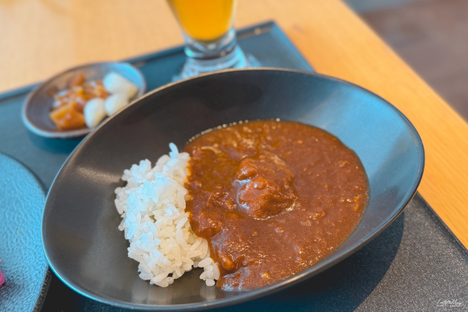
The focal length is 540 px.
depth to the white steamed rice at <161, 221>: 32 cm.
